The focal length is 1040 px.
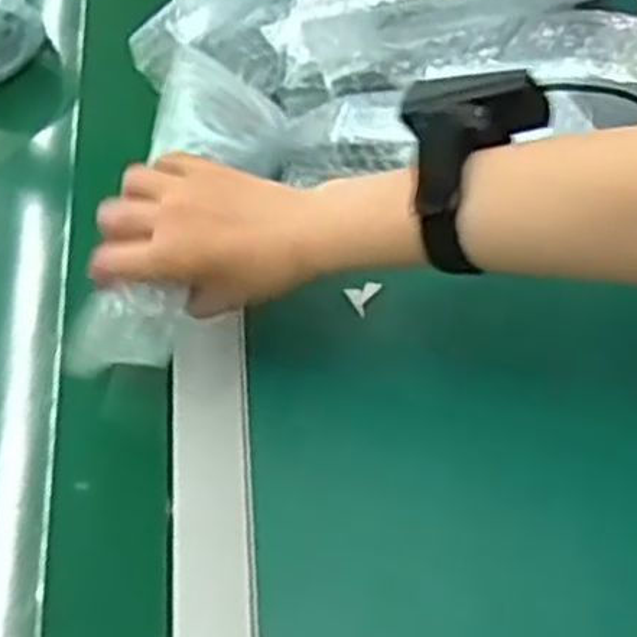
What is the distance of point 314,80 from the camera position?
67.2 centimetres

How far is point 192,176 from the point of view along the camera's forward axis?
550mm

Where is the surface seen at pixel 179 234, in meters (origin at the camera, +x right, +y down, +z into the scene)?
(-0.068, -0.042, 0.515)

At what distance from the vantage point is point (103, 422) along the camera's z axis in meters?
0.664

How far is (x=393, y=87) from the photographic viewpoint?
0.657 m

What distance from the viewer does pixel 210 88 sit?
24.79 inches

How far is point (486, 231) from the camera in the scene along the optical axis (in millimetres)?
461

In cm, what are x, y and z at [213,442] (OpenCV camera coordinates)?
(-6.0, 7.0, 61.4)

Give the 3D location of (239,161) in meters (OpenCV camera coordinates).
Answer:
(-0.046, -0.093, 0.604)

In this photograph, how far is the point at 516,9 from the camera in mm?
633

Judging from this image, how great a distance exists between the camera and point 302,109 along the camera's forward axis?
0.688 m

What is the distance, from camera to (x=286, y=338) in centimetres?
62.8
